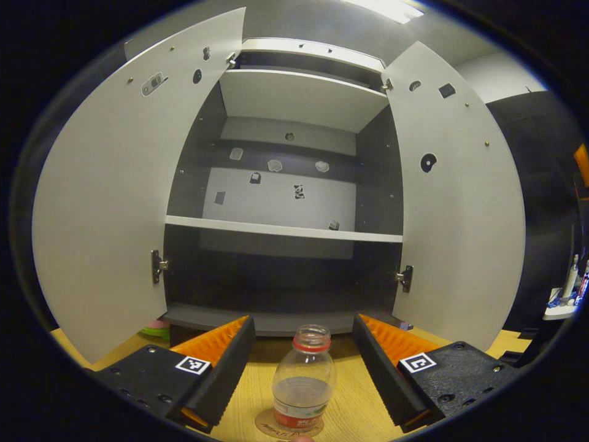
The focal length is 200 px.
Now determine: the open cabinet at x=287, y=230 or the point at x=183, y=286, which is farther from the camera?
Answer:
The point at x=183, y=286
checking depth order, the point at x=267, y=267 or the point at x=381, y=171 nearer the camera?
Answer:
The point at x=381, y=171
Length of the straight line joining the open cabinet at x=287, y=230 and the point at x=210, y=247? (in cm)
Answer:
Around 32.7 cm
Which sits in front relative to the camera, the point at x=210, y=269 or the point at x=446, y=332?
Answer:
The point at x=446, y=332
